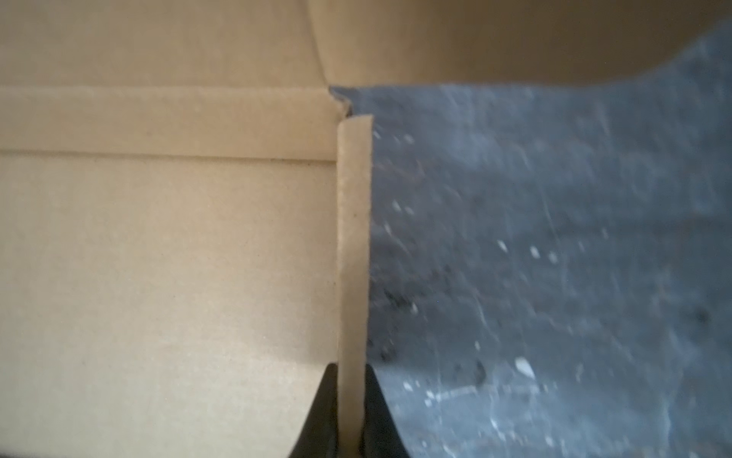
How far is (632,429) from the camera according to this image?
109 millimetres

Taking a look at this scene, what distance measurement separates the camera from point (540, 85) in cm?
10.7

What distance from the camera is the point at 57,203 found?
4.64 inches

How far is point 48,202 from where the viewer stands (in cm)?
11.8

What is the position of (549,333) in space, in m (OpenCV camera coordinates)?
(0.086, 0.041, 0.110)

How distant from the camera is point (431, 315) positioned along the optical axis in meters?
0.114

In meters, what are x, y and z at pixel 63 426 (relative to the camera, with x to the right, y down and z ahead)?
(-0.135, 0.087, 0.122)

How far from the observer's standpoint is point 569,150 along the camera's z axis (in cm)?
10.7

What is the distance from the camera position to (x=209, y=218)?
0.114 meters

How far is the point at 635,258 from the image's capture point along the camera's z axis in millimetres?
107

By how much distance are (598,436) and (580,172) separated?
10.5cm

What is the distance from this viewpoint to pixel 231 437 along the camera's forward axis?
0.384 ft

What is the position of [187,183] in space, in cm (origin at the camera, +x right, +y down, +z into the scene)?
(-7.1, -1.9, 11.3)

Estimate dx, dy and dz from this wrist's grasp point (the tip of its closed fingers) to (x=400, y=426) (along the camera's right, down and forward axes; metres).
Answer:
(0.024, 0.033, 0.022)

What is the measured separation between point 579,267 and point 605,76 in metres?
0.074

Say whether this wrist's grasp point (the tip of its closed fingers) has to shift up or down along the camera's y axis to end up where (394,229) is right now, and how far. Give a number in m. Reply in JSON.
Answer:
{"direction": "up", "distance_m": 0.051}

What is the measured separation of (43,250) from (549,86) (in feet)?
0.771

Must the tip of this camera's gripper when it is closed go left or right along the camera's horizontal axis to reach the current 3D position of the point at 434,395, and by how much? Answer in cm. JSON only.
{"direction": "right", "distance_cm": 3.9}

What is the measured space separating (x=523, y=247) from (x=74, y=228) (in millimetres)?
201

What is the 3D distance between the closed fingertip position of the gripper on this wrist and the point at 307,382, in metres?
0.033

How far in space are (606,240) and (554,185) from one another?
1.19 inches

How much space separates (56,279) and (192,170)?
0.270ft
